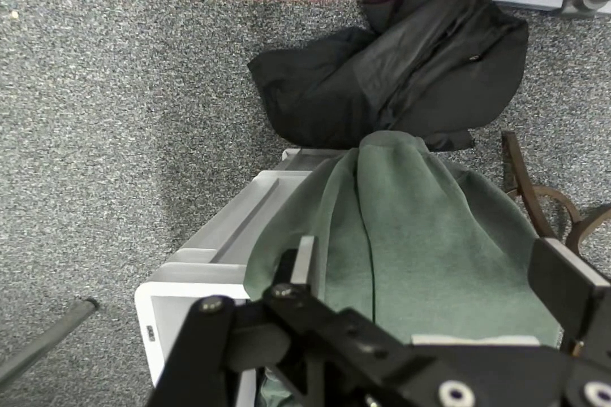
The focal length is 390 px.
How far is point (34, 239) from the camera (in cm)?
116.7
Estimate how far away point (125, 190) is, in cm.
111.0
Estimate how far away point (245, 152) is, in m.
1.06
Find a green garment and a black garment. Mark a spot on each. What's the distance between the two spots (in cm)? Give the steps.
Green garment: pixel (422, 230), depth: about 37.2 cm
Black garment: pixel (422, 79), depth: about 81.5 cm
Offset across the image: about 29.9 cm
Depth offset = 81.5 - 37.2 = 44.3 cm
Total distance = sqrt(offset across the image^2 + depth offset^2) = sqrt(29.9^2 + 44.3^2) = 53.4 cm
